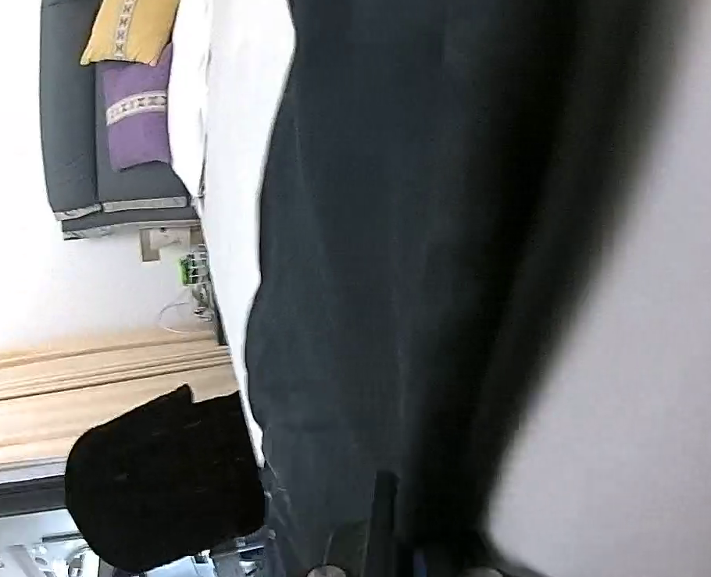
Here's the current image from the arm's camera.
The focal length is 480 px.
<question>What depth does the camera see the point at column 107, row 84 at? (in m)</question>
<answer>1.36 m</answer>
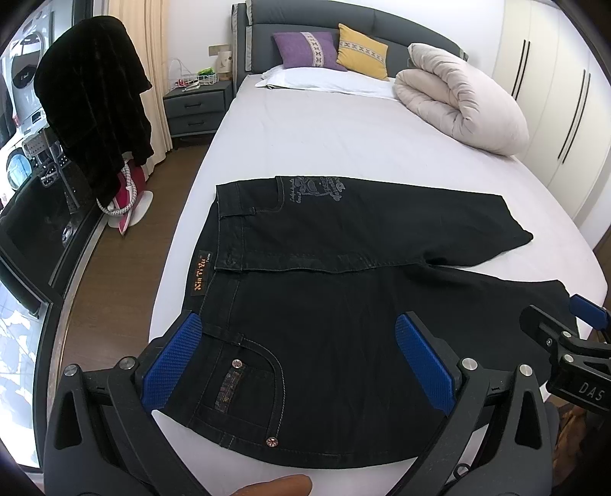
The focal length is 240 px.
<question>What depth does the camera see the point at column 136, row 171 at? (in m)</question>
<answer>0.90 m</answer>
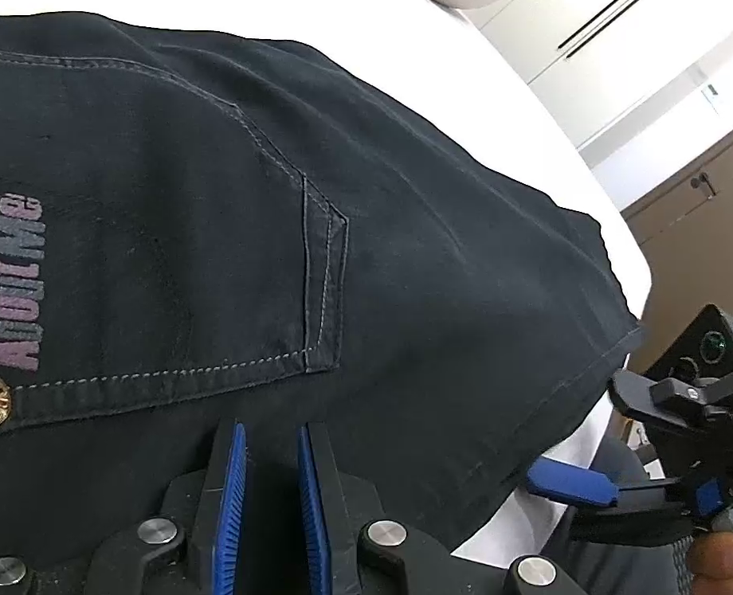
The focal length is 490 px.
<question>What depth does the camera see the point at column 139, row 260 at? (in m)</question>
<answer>0.11 m</answer>
